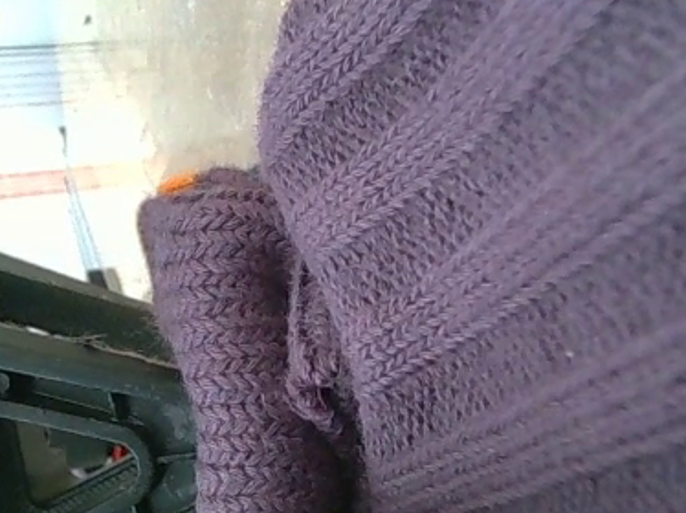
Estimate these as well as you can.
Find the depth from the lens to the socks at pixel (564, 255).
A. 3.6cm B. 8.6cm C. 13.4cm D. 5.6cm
D.
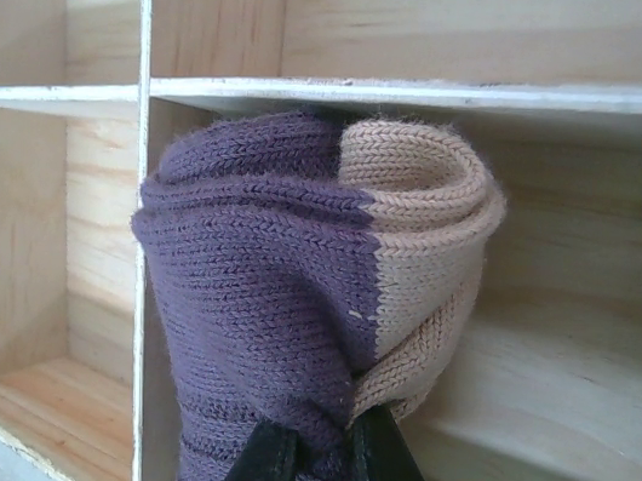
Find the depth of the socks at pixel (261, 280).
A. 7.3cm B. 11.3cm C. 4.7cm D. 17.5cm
A.
